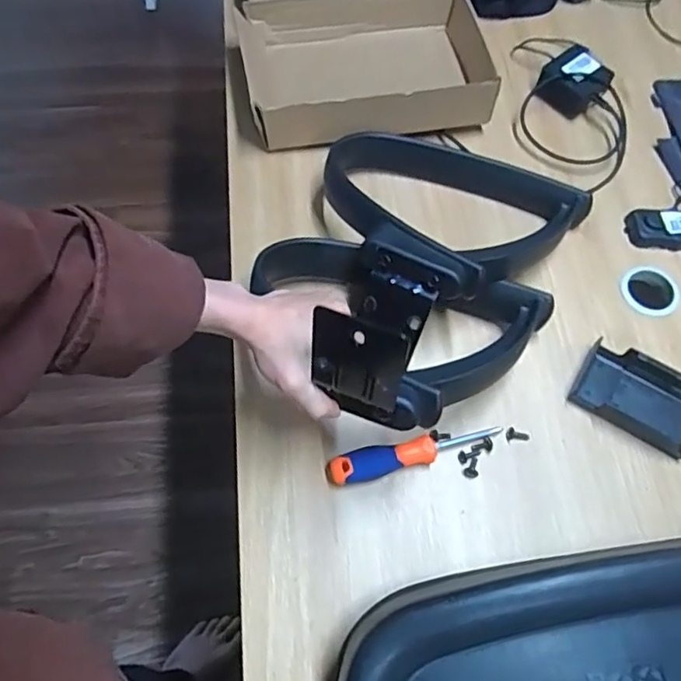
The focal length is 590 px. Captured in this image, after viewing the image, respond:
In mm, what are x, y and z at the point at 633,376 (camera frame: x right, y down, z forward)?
(328, 40, 662)

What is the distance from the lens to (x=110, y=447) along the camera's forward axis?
1417 millimetres

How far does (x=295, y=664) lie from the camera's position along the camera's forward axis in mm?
527

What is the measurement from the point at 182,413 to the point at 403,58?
937mm

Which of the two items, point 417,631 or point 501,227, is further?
point 501,227

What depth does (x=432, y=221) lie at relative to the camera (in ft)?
2.623

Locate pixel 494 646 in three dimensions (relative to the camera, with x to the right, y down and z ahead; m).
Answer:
(0.121, 0.240, 0.465)

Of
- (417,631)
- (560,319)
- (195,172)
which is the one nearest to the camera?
(417,631)

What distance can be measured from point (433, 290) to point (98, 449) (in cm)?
109.8

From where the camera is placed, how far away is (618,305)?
71.3cm

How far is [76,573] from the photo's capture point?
128.7 cm

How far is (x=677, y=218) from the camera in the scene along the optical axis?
0.750m

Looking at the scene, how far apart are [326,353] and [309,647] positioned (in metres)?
0.281

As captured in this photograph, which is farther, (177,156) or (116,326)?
(177,156)

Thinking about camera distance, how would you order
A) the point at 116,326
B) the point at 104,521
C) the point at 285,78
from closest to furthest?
the point at 116,326 → the point at 285,78 → the point at 104,521

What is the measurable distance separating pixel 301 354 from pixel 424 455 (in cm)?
19.4

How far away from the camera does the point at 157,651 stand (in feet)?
3.970

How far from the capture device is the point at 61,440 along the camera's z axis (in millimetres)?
1421

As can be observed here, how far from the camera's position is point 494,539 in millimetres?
584

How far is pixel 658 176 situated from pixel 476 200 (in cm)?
25.3

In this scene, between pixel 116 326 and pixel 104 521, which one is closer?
pixel 116 326

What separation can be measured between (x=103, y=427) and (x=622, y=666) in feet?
4.122

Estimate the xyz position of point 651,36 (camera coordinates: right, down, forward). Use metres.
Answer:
(0.496, -0.486, 0.946)
